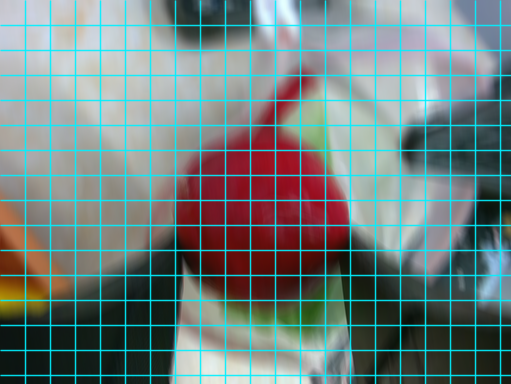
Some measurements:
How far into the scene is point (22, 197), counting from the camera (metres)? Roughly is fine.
0.32

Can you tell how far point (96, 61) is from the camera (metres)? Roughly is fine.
0.37

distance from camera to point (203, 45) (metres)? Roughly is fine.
0.41

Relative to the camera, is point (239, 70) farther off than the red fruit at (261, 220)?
yep

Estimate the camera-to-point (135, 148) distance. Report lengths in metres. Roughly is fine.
0.36

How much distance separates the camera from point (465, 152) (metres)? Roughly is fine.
0.12

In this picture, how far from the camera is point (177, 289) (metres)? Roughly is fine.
0.12

